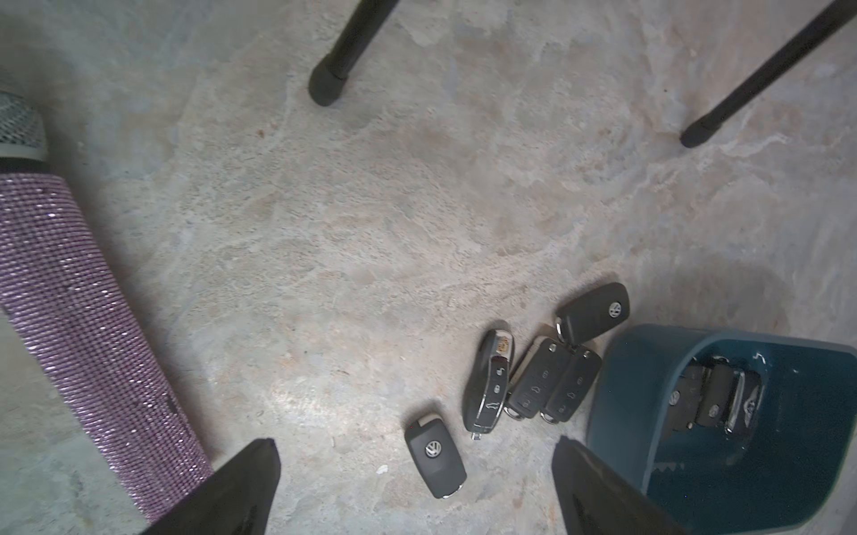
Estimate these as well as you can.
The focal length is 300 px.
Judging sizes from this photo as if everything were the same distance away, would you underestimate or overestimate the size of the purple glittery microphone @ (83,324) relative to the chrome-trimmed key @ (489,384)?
overestimate

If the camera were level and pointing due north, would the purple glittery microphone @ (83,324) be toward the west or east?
west

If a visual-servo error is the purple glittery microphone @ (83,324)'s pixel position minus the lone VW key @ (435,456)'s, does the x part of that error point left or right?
left

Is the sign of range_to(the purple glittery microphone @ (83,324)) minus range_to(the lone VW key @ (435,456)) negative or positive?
negative

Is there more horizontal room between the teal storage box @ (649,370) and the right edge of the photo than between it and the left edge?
no

